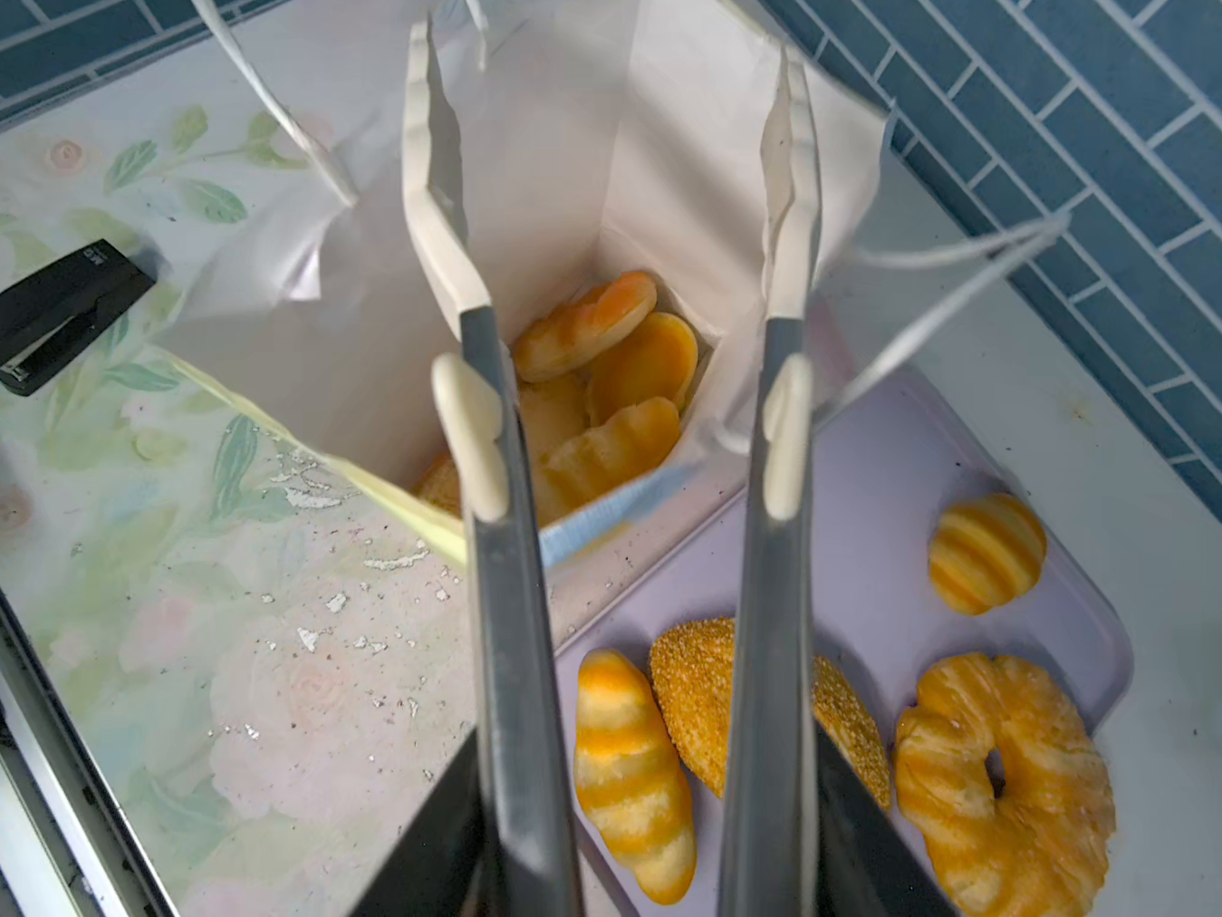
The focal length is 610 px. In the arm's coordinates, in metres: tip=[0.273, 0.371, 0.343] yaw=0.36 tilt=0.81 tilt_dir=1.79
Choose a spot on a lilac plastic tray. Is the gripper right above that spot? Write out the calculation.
Lilac plastic tray: at (902, 461)
Going straight down, the gripper lands at: (557, 656)
Gap right in the picture ≈ 0.259 m
Gap up in the picture ≈ 0.129 m
Picture right, in the arm's axes = (cos(yaw), sin(yaw)) = (cos(0.36), sin(0.36)) = (0.936, 0.352)
Picture up, in the arm's axes = (-sin(yaw), cos(yaw)) = (-0.352, 0.936)
Move = gap right × picture right + gap up × picture up = 0.259 × (0.936, 0.352) + 0.129 × (-0.352, 0.936) = (0.197, 0.212) m
Goal = tip + move = (0.273, 0.371) + (0.197, 0.212) = (0.470, 0.583) m
Length of the move = √(0.197² + 0.212²) = 0.289 m
Lined up (within 0.02 m)? 0.289 ≥ 0.02, so no
